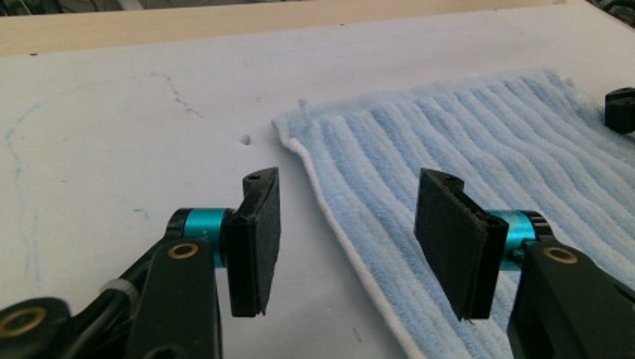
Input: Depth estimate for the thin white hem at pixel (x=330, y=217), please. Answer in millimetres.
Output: 150 mm
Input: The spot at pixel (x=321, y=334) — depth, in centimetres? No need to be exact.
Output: 12 cm
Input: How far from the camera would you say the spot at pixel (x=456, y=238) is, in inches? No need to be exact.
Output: 3 in
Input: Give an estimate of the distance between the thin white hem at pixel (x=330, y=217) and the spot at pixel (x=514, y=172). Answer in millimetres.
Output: 125 mm
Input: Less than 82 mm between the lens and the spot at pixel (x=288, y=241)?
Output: Nope
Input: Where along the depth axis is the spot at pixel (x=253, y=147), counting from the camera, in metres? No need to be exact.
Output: 0.17 m
